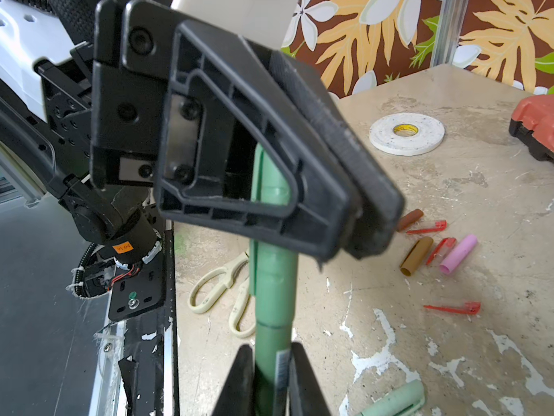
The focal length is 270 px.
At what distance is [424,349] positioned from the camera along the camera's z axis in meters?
0.268

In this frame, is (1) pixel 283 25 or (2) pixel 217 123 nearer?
(2) pixel 217 123

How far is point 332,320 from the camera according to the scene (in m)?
0.300

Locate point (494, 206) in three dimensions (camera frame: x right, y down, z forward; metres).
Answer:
(0.285, -0.002, 0.367)

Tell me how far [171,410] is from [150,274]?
164 mm

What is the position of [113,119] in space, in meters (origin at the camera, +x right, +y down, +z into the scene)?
(-0.061, -0.031, 0.098)

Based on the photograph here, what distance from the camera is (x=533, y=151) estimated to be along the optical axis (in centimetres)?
41.0

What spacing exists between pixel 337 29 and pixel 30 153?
0.605 meters

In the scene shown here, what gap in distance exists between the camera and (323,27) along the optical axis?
592 mm

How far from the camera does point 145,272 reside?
0.377 m

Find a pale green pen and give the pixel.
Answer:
(274, 296)

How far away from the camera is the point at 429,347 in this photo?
269 millimetres

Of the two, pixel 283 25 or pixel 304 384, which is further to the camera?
pixel 283 25

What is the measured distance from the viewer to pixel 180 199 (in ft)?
0.307

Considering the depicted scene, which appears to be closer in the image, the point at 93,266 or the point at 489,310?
the point at 489,310

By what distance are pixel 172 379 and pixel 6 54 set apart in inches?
11.82

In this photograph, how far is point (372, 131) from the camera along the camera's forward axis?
0.518 m

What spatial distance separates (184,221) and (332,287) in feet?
0.876
